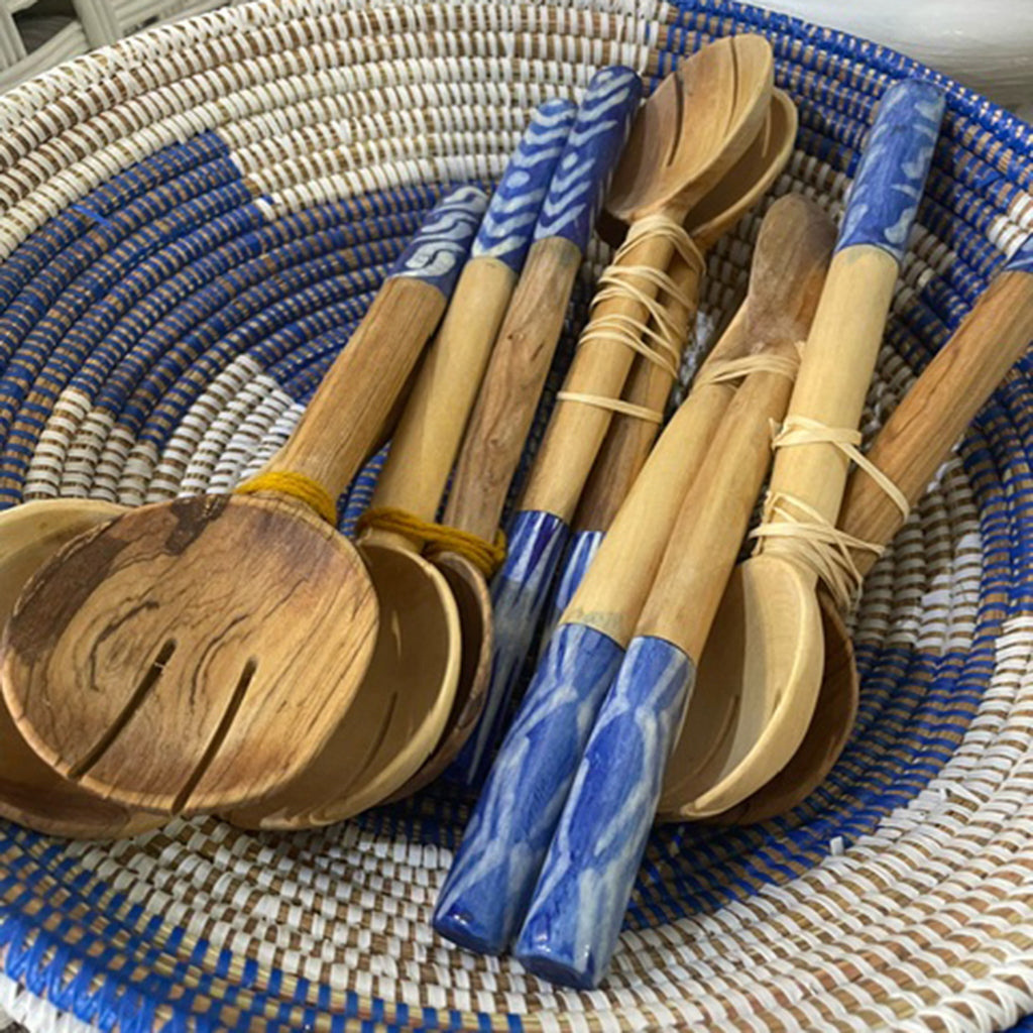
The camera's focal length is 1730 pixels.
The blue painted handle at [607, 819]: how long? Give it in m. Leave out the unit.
0.091
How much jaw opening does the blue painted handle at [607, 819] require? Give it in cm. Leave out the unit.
2.2
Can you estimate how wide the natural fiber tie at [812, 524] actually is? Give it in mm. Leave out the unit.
45
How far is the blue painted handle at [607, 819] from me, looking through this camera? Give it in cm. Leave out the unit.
43.7
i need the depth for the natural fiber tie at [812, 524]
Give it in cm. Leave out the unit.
48.5
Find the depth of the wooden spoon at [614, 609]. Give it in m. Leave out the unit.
0.473
